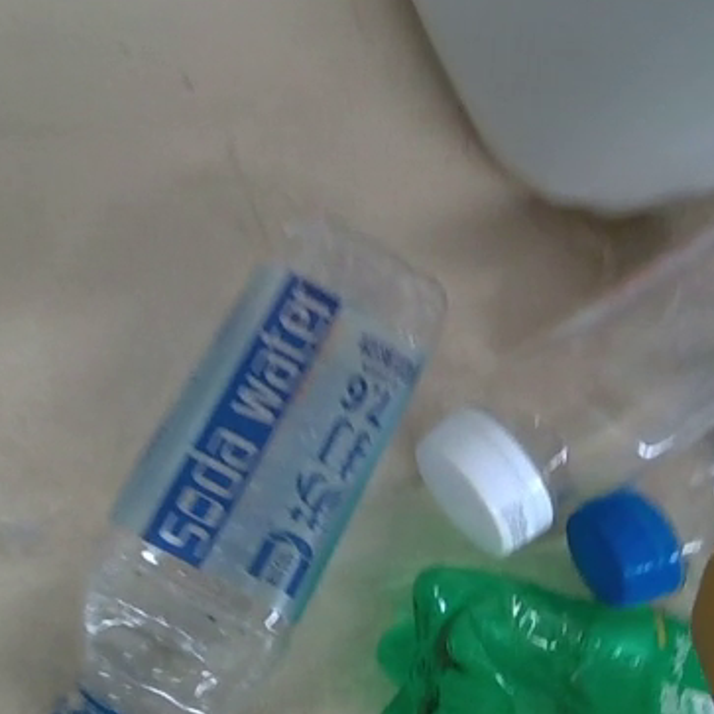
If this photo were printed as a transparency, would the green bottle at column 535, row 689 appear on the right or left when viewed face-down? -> Left.
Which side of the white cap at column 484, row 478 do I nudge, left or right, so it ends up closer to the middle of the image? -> Right.
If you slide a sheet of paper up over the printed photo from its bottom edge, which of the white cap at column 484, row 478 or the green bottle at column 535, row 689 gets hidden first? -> The green bottle.
